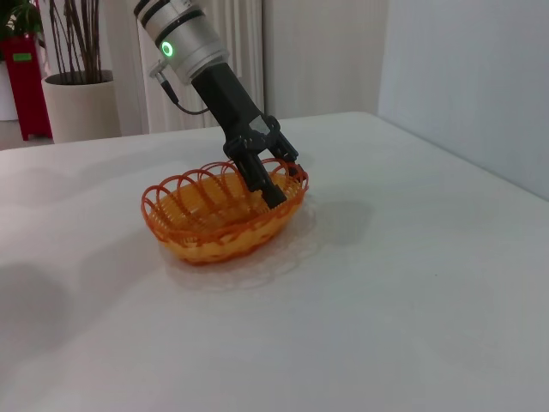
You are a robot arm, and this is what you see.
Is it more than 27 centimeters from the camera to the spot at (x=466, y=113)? yep
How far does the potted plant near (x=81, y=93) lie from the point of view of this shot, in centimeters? 177.3 centimeters
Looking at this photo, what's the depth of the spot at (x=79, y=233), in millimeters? 504 millimeters
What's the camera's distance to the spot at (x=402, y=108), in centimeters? 80.0 centimeters
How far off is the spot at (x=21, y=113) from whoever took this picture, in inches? 95.2 inches
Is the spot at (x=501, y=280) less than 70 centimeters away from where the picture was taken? yep
